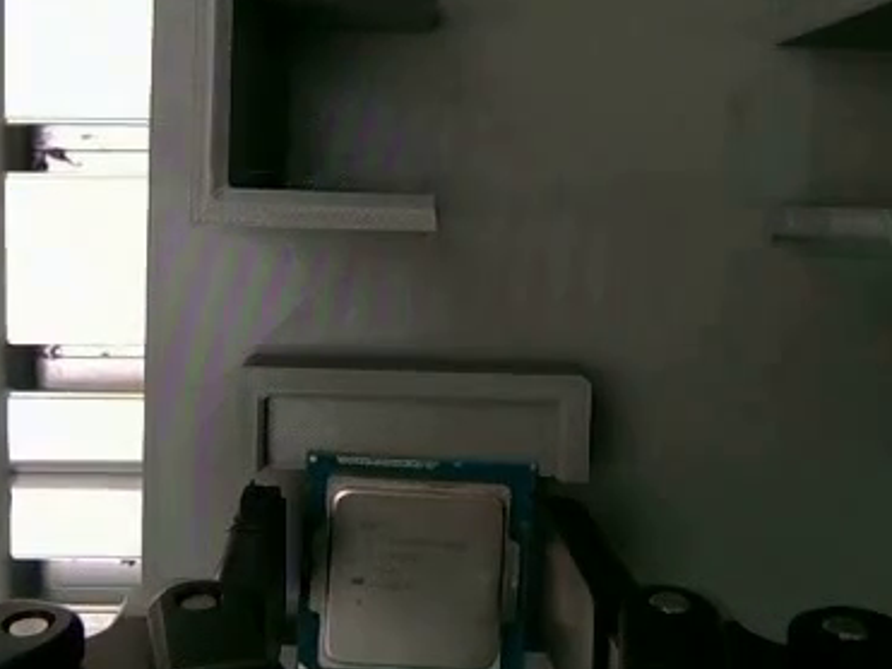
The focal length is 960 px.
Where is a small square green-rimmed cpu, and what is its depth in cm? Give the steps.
Pixel: (417, 569)
Edge pixels: (307, 561), (528, 575)
Apparent span = sqrt((528 - 307)^2 + (575 - 561)^2) = 221 px
Physical span ≈ 3.6 cm
Distance from the camera = focal length * physical span / apparent span = 960 * 3.6 / 221 = 15.6 cm
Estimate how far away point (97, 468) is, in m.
0.176
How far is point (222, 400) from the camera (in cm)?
16.6
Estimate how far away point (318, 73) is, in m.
0.165
